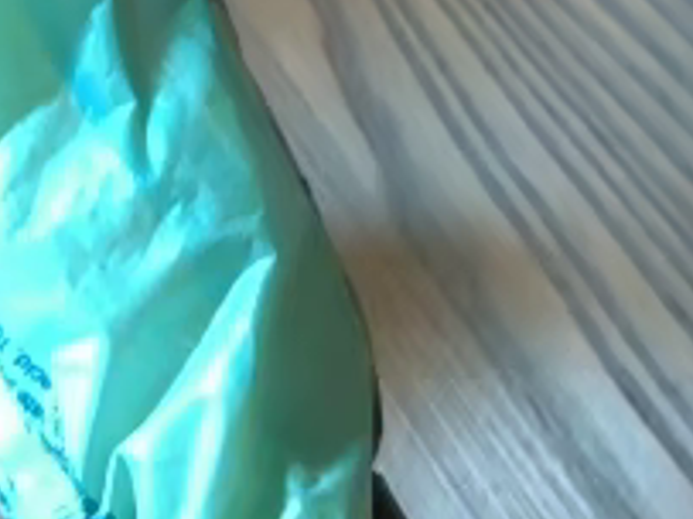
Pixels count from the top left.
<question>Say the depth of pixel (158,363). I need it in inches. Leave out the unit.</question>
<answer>3.1</answer>
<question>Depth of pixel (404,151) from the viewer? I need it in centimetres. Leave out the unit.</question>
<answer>35.9</answer>
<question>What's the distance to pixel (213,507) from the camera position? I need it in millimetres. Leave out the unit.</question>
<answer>72</answer>
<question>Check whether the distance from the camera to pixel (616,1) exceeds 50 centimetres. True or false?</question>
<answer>false</answer>
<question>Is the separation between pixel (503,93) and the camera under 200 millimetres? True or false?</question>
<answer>false</answer>
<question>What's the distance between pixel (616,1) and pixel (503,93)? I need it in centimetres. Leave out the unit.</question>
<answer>4.4</answer>
